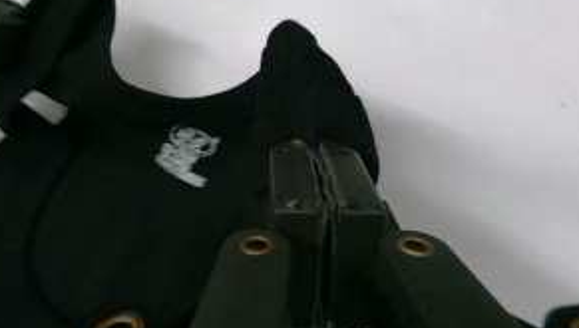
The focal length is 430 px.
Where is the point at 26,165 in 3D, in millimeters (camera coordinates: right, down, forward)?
(-135, 1, 214)

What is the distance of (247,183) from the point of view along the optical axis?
0.599 feet

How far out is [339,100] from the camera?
11.5cm

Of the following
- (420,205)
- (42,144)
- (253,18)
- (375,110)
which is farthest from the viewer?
(253,18)

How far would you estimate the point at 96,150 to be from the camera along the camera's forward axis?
210mm

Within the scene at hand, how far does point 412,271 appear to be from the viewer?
6.6cm

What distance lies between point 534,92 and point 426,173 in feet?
0.197

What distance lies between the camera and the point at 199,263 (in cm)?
17.0

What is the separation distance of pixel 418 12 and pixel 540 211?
11.6 centimetres

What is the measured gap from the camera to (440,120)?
0.186 metres

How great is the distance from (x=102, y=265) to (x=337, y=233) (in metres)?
0.135

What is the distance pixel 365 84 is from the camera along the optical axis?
20.4 cm

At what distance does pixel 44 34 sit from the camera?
18.7 cm

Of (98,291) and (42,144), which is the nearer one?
(98,291)

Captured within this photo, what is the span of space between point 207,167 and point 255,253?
12.8 cm

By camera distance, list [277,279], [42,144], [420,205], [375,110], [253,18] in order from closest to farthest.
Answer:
[277,279], [420,205], [375,110], [42,144], [253,18]

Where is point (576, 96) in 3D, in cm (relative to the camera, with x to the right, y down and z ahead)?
(11.7, -2.8, 18.0)

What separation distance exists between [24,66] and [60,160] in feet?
0.159

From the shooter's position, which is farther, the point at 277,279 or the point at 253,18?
the point at 253,18

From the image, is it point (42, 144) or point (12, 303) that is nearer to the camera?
point (12, 303)

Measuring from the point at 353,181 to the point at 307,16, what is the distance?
0.571ft

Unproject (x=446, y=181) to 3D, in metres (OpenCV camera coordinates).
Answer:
(0.061, 0.007, 0.171)

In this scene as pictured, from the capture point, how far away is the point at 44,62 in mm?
188
